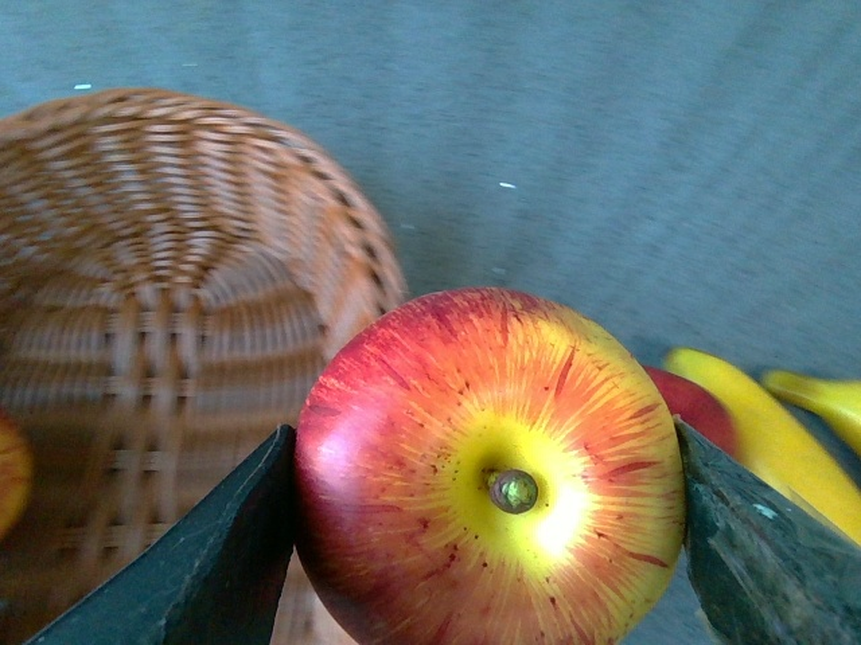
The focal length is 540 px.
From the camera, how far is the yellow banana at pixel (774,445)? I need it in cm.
Roughly 23.7 centimeters.
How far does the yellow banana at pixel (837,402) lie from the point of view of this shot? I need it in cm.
About 27.1 centimeters.
